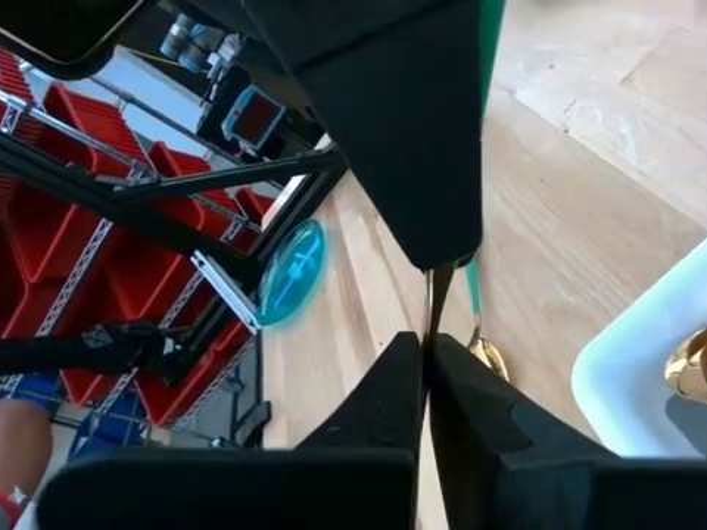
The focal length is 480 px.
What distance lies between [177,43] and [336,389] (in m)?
2.35

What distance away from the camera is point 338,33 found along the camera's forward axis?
0.215 ft

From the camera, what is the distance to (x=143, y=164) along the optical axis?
1513 mm

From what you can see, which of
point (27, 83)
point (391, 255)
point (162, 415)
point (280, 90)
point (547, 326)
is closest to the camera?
point (280, 90)

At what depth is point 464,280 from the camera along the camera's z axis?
364 mm

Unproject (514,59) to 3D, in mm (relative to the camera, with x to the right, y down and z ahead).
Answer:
(154, -196, 446)

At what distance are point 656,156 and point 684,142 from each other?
0.02 metres

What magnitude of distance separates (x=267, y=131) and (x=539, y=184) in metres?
2.34

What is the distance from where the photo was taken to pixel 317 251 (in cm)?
60.4

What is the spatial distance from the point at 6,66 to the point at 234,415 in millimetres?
1931

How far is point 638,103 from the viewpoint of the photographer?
0.992ft

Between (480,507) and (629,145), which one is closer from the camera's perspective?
(480,507)

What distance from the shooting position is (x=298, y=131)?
2609 mm

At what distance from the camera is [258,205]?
1.87m

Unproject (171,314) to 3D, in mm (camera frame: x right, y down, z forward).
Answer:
(-679, 185, 1813)

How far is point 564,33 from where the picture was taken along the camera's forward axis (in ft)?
1.31

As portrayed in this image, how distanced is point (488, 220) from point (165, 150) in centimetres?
162.7

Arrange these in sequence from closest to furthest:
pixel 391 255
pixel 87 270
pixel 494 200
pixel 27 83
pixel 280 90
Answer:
pixel 280 90
pixel 494 200
pixel 391 255
pixel 27 83
pixel 87 270

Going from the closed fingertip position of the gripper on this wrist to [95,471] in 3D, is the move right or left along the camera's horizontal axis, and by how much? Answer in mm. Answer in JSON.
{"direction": "left", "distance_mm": 35}

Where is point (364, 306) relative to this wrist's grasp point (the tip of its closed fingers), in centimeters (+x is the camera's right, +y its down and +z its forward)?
(-0.5, 2.2, 35.6)

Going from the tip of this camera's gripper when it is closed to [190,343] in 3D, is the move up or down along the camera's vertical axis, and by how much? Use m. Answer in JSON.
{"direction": "down", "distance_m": 0.116}

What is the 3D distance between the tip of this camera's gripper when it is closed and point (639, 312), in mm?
134

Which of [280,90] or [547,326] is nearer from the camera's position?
[280,90]

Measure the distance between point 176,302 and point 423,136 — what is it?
186.1 cm

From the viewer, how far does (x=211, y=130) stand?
2.50 metres

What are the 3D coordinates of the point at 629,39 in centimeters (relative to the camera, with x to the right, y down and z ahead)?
(20.1, -16.5, 33.5)
